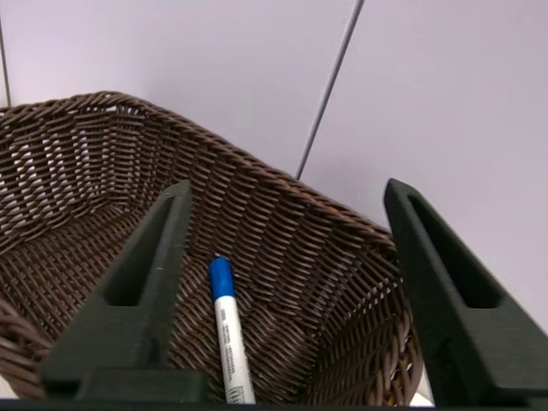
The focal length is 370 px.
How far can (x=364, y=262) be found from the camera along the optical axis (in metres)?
0.264

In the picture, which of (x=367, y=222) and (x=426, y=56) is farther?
(x=367, y=222)

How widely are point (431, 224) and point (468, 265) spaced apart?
18 mm

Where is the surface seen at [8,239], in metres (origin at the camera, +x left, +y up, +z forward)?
(0.226, -0.029, 0.302)

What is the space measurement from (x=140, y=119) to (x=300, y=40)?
0.570 feet

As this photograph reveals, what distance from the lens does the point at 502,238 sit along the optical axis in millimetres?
230

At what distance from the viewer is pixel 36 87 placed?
461 millimetres

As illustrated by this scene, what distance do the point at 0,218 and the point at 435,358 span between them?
337 mm

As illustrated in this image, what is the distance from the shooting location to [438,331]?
93 millimetres

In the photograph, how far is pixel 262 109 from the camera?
29.3 cm

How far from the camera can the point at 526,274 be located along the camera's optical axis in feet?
0.750

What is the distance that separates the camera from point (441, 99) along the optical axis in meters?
0.222

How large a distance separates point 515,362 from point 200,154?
0.929 feet

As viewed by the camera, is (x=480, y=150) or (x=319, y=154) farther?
(x=319, y=154)

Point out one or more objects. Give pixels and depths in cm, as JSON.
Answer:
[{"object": "marker", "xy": [229, 337], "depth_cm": 27.8}]

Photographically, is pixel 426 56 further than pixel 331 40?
No

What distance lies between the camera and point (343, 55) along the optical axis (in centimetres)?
24.5

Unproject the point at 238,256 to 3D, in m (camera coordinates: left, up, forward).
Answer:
(0.032, -0.045, 0.332)
